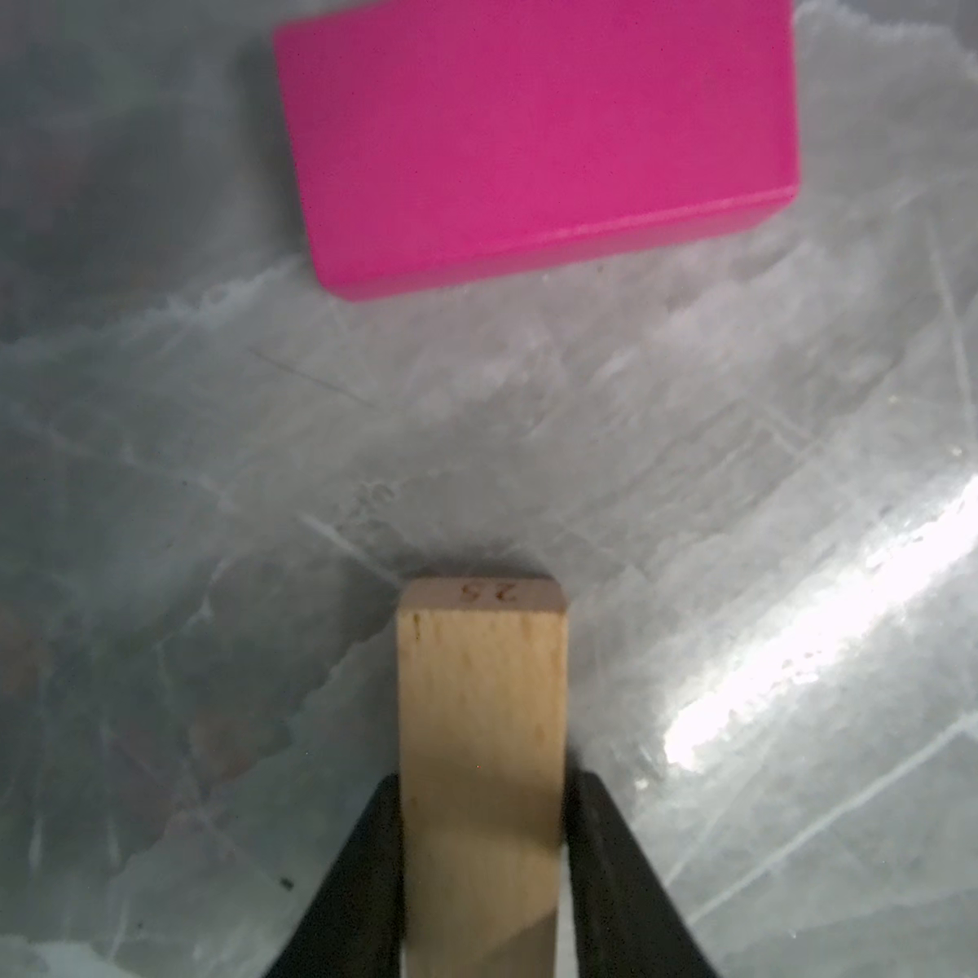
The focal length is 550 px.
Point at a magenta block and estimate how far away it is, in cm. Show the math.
Pixel: (535, 136)
Opposite edges: (294, 164), (794, 74)
Size in the image = √((794 − 294)² + (164 − 74)²) = 508 px
True size ≈ 5.9 cm
Distance = focal length × true size / size in the image = 550 × 5.9 / 508 = 6.4 cm
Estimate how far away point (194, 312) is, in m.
0.085
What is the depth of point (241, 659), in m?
0.094
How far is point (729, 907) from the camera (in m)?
0.097
